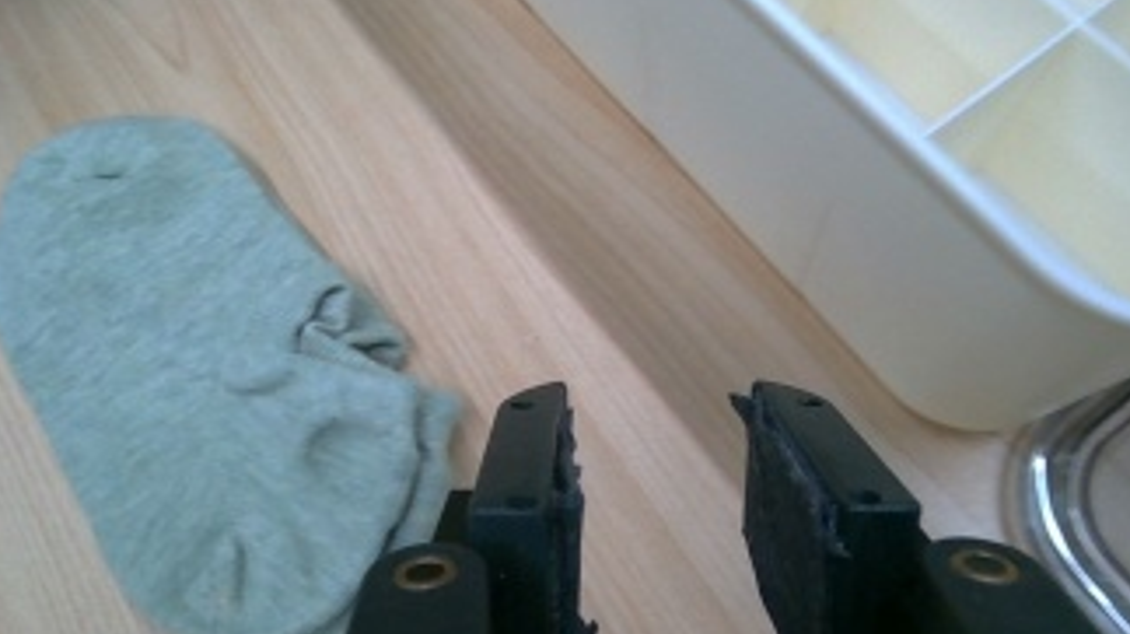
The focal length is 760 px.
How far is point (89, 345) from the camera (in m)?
0.188
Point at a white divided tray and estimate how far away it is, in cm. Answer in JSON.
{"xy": [1016, 155], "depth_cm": 18.2}
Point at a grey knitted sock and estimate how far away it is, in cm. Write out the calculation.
Pixel: (246, 432)
Edges: (78, 495), (327, 259)
Size in pixels = sqrt((327 - 78)^2 + (495 - 259)^2) = 343 px
Physical size ≈ 8.2 cm
Distance = focal length * physical size / size in pixels = 760 * 8.2 / 343 = 18.2 cm
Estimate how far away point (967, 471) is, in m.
0.173
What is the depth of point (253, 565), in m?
0.175
